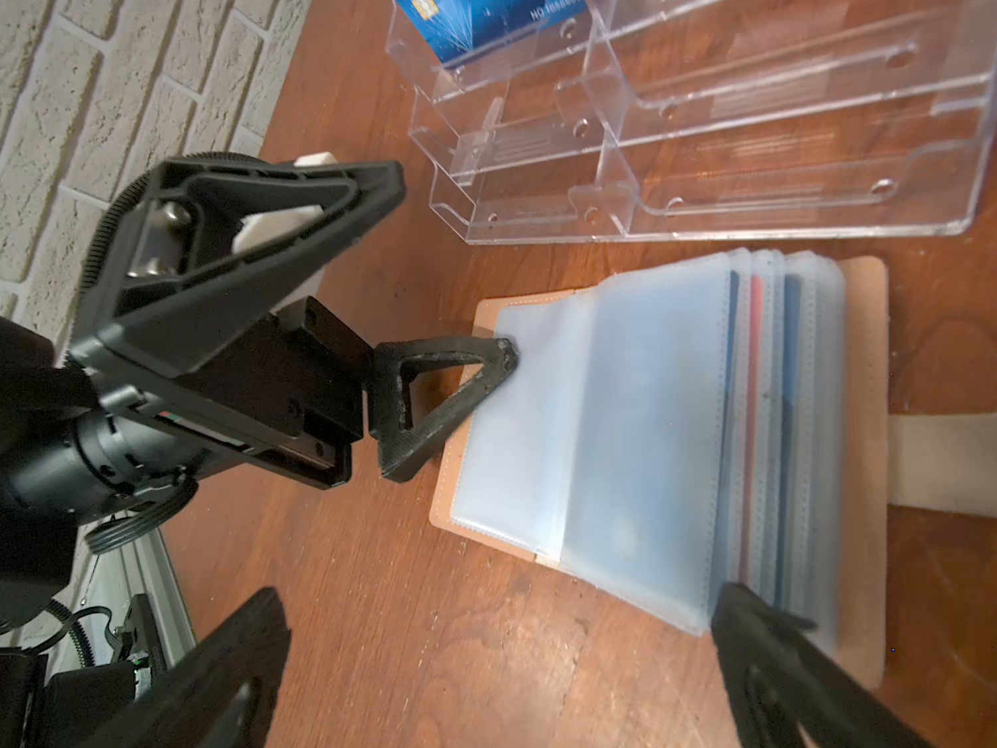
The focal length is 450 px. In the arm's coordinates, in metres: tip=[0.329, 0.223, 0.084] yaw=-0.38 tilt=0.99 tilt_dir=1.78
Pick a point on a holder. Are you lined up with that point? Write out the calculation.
Holder: pixel (645, 416)
Where the gripper would land, going straight down: (608, 587)
Gap right in the image ~ 0.016 m
Gap up in the image ~ 0.045 m
Image right, in the arm's axes = (cos(yaw), sin(yaw)) = (cos(-0.38), sin(-0.38)) = (0.929, -0.371)
Image up, in the arm's axes = (-sin(yaw), cos(yaw)) = (0.371, 0.929)
Move = gap right * image right + gap up * image up = 0.016 * (0.929, -0.371) + 0.045 * (0.371, 0.929) = (0.032, 0.036) m
Goal = tip + move = (0.329, 0.223) + (0.032, 0.036) = (0.361, 0.259) m
Distance to move = sqrt(0.032**2 + 0.036**2) = 0.048 m
Lined up (within 0.02 m)? 0.048 >= 0.02, so no
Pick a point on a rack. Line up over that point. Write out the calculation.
Rack: pixel (782, 141)
Where the gripper would land, going straight down: (608, 587)
Gap right in the image ~ 0.060 m
Gap up in the image ~ 0.130 m
Image right, in the arm's axes = (cos(yaw), sin(yaw)) = (cos(-0.38), sin(-0.38)) = (0.929, -0.371)
Image up, in the arm's axes = (-sin(yaw), cos(yaw)) = (0.371, 0.929)
Move = gap right * image right + gap up * image up = 0.060 * (0.929, -0.371) + 0.130 * (0.371, 0.929) = (0.104, 0.099) m
Goal = tip + move = (0.329, 0.223) + (0.104, 0.099) = (0.433, 0.322) m
Distance to move = sqrt(0.104**2 + 0.099**2) = 0.144 m
Already lined up (within 0.02 m)? 0.144 >= 0.02, so no
